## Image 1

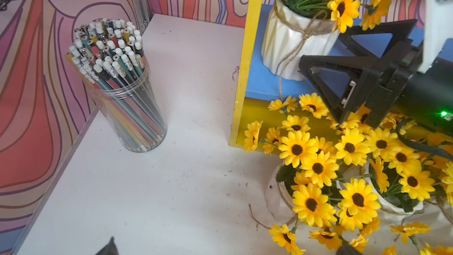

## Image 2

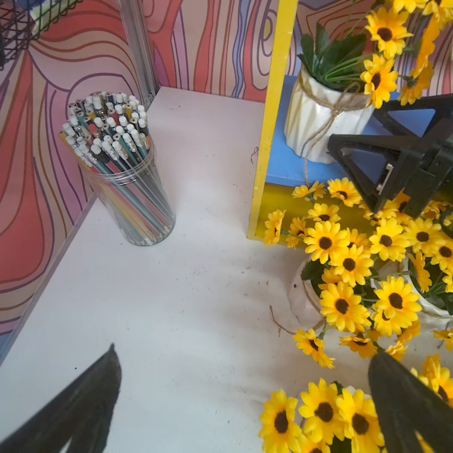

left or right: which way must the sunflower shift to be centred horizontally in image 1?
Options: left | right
left
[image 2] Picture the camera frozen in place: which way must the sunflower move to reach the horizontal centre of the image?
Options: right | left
left
